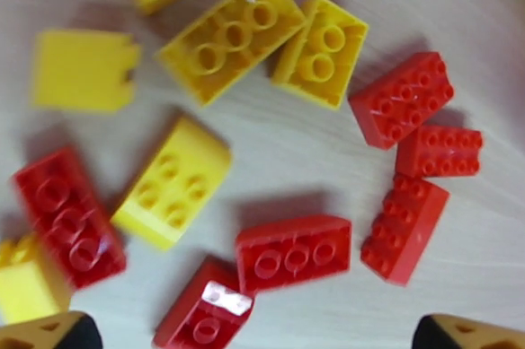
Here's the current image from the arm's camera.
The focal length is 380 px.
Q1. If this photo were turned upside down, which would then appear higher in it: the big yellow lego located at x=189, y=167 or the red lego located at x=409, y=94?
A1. the big yellow lego

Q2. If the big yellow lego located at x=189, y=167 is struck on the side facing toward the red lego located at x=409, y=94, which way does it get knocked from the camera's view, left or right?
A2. left

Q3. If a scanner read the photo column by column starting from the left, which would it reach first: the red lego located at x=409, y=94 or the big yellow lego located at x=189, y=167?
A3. the big yellow lego

